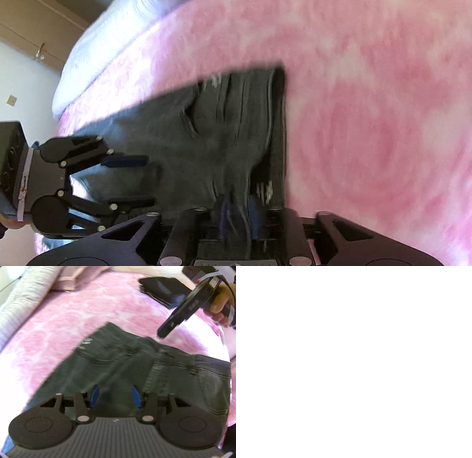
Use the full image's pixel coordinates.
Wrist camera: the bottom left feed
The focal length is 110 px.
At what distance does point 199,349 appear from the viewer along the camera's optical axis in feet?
0.829

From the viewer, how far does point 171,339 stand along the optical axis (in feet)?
0.886

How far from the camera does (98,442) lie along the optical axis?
0.148 feet

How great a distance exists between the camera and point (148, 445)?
43mm

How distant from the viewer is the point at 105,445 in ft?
0.145

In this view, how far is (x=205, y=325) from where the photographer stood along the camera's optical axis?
0.316 metres

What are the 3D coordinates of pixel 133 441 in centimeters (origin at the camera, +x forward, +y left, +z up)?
(4.6, -0.9, -4.1)

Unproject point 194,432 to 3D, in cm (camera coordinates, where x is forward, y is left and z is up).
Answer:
(4.4, -4.7, -4.3)

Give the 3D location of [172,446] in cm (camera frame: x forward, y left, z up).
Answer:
(4.0, -2.9, -4.4)

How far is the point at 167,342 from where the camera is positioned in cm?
26.4

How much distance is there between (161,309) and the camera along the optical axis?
1.150ft

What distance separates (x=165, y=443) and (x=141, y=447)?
14 mm

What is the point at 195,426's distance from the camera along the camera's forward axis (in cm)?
4.9

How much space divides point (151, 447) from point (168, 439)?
11mm
